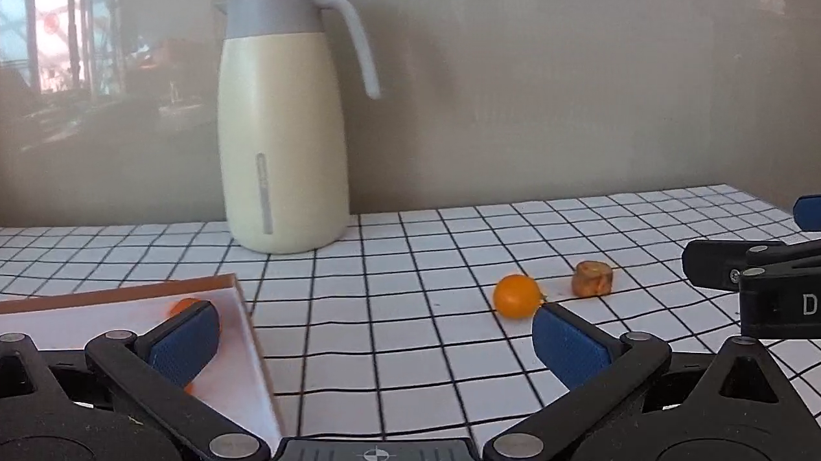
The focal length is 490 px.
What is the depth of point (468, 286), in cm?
39.9
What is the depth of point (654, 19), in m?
0.57
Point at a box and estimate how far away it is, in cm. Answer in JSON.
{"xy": [234, 392], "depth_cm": 27.1}
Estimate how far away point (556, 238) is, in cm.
48.0
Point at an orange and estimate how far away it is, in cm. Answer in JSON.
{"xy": [515, 296], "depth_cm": 33.7}
